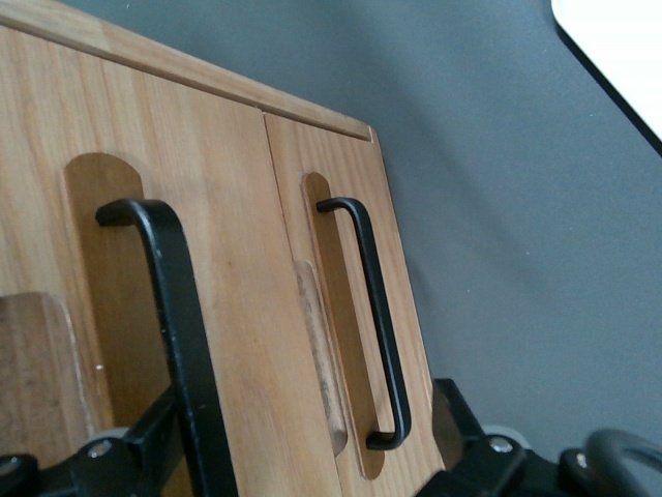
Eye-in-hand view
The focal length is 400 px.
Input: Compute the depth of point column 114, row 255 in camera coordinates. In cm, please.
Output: Roughly 14.6 centimetres.
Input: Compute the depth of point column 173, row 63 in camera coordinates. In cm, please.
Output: Roughly 18.4 centimetres.
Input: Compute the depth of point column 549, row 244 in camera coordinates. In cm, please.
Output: Roughly 31.5 centimetres.
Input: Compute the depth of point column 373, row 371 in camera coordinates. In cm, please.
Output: Roughly 29.1 centimetres.
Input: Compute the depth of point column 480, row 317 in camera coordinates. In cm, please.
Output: Roughly 35.1 centimetres.
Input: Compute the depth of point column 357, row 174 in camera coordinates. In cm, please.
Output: Roughly 32.9 centimetres.
